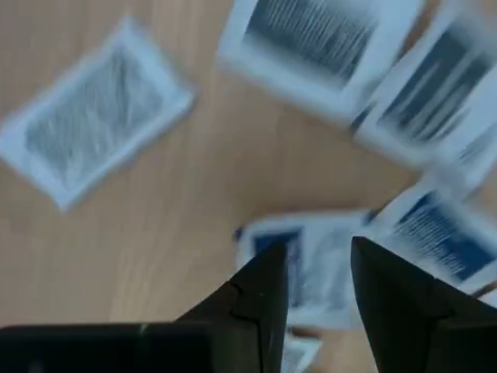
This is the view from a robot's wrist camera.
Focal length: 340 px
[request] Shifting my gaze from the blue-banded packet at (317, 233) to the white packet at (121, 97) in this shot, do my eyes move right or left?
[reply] left
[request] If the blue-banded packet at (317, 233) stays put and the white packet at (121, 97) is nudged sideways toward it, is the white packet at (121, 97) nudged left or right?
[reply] right
